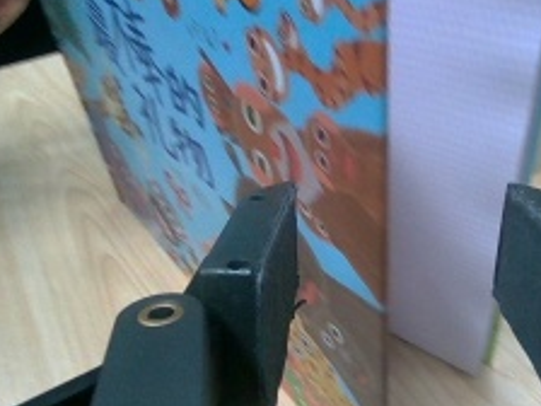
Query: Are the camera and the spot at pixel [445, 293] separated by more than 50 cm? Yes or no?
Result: no
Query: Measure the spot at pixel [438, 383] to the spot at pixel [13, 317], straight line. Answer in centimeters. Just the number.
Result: 23.2
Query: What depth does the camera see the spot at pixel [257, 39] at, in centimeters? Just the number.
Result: 12.2
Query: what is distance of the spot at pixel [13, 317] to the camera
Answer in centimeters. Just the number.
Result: 31.3
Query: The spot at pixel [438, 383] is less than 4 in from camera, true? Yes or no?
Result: no
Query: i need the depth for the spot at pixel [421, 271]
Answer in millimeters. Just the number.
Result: 225
